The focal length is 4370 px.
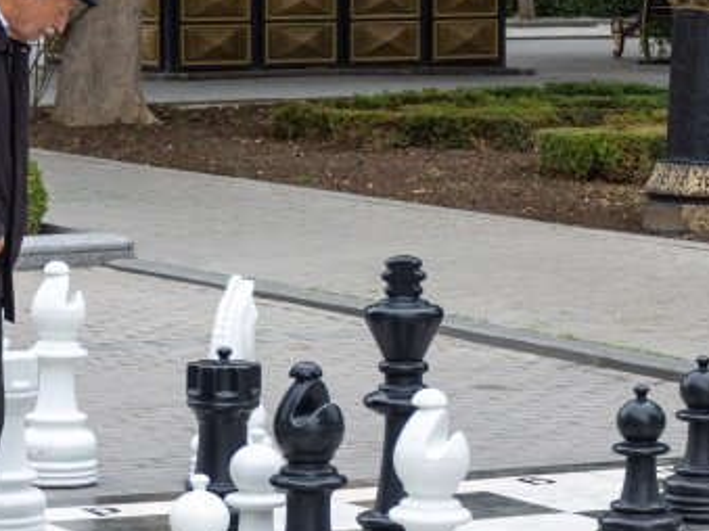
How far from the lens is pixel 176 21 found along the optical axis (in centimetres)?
4324

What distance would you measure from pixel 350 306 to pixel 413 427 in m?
9.86

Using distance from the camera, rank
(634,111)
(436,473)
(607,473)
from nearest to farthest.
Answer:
(436,473), (607,473), (634,111)

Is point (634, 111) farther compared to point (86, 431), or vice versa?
point (634, 111)

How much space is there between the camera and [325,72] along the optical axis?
145ft

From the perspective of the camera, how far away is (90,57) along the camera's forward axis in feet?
111

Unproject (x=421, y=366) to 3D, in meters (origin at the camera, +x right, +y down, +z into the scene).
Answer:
(0.17, 0.26, 11.04)

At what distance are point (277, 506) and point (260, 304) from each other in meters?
8.88

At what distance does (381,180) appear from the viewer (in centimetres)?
2789

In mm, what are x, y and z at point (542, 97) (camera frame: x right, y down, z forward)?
(1492, -1334, 34592)

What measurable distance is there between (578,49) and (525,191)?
95.1ft

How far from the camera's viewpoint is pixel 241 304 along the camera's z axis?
11.2m

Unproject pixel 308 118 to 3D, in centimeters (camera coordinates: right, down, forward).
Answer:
(-34, -109, 3236)

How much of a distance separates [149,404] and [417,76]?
29.1 m

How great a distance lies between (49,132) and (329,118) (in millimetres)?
2350

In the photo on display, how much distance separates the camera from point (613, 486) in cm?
1280

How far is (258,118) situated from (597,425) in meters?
20.3

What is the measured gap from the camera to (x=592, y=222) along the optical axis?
24.3 meters

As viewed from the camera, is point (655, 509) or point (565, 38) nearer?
point (655, 509)

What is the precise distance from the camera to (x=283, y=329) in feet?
59.3

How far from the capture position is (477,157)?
29936 millimetres

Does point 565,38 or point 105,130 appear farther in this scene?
point 565,38

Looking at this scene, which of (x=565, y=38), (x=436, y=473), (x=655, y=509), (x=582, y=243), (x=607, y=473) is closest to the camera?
(x=436, y=473)
